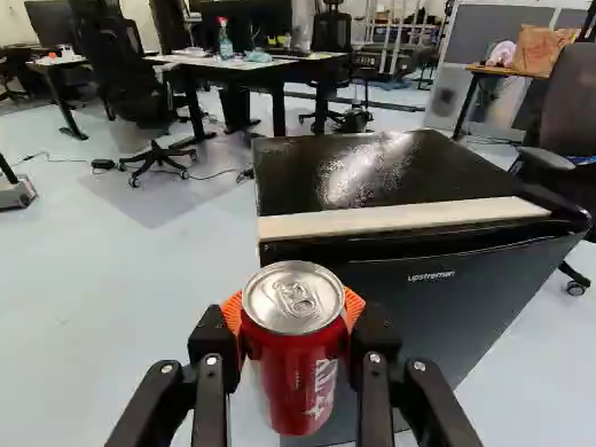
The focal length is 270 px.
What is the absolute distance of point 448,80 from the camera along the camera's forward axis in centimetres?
313.4

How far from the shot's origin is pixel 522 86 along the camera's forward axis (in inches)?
112.15

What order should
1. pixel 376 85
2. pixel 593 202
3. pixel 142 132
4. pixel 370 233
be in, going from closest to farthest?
pixel 370 233 < pixel 593 202 < pixel 142 132 < pixel 376 85

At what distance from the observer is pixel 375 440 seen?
0.086 metres

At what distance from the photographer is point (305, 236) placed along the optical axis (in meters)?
0.350

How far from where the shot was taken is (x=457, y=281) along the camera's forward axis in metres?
0.393

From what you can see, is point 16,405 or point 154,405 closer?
point 154,405

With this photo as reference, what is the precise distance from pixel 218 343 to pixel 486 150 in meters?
3.453

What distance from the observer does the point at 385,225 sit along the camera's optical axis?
37.3 centimetres

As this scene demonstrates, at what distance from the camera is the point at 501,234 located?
390 mm

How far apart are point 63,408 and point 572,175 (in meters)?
2.253

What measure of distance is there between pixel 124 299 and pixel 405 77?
6483 millimetres

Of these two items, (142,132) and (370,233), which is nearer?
(370,233)

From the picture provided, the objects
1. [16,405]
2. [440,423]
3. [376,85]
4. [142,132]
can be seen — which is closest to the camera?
[440,423]

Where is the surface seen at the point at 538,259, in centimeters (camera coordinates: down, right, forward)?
(5.4, 35.6, 40.2)

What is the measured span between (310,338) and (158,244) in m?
1.664

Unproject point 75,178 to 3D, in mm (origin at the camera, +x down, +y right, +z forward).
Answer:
(-381, -1903, 2329)

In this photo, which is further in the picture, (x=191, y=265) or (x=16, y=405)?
(x=191, y=265)

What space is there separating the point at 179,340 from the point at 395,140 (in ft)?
3.438

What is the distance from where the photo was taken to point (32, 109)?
177.93 inches

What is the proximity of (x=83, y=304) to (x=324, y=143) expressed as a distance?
1319mm

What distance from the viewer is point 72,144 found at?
3037 millimetres

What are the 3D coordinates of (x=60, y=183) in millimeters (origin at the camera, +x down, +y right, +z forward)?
(-322, -1965, 2241)
